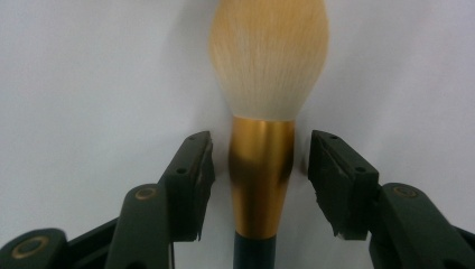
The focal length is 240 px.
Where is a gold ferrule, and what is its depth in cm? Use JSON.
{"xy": [261, 148], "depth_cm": 7.2}
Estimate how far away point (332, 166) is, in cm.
7.6
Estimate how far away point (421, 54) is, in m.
0.11
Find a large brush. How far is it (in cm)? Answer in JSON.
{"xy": [269, 36], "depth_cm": 6.1}
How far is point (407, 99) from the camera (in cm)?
11.0
